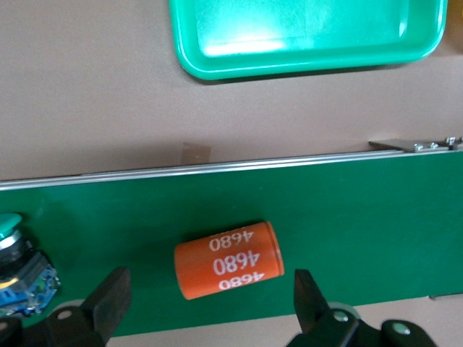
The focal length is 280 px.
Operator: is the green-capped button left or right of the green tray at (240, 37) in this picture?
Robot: Left
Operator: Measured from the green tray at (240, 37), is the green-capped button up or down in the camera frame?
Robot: Down
